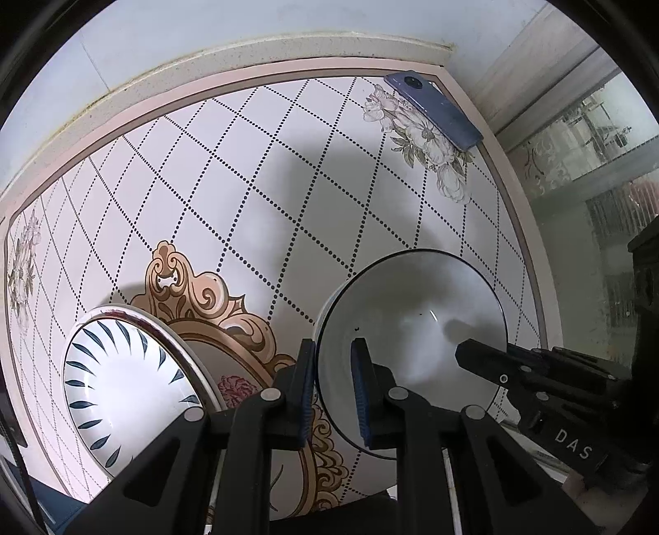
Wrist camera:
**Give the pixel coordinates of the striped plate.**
<124, 383>

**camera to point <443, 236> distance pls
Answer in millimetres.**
242 millimeters

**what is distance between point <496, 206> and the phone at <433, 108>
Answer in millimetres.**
157 millimeters

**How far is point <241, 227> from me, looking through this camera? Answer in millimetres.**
212 millimeters

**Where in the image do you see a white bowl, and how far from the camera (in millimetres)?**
<412, 329>, 156 millimeters

